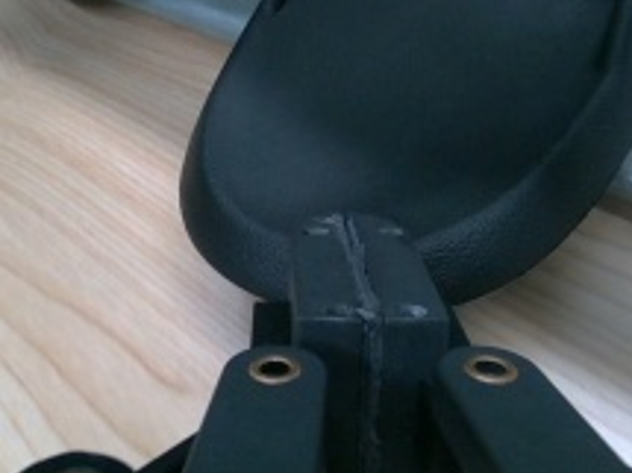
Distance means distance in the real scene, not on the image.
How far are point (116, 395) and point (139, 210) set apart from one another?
0.05m

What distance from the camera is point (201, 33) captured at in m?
0.21

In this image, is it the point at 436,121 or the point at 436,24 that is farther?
the point at 436,24

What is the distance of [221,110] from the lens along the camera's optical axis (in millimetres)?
128

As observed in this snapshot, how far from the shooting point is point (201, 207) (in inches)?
4.40

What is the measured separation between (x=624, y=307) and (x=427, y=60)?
6.8 centimetres

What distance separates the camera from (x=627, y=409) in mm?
128

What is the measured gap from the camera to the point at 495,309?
14.5cm

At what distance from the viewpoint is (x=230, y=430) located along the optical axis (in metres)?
0.06

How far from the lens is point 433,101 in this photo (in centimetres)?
12.1

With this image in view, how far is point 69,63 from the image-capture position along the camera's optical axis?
22.2 centimetres

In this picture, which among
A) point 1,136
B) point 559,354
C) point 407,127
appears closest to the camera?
point 407,127

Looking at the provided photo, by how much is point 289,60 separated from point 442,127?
4.9cm

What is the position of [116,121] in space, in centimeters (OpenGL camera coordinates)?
(-6.4, 3.7, -20.2)

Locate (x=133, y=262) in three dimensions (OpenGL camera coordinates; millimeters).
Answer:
(-49, -7, -171)

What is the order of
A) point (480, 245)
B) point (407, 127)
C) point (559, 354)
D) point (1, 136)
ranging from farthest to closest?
point (1, 136) → point (559, 354) → point (407, 127) → point (480, 245)

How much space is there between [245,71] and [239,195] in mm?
47

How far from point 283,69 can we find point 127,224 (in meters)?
0.07

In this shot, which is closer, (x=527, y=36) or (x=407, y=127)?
(x=407, y=127)

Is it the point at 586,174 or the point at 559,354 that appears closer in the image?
the point at 586,174

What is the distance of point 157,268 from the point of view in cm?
16.8

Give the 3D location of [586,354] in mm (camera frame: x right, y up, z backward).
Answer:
(56, -25, -136)

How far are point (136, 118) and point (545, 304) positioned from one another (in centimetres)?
13.2
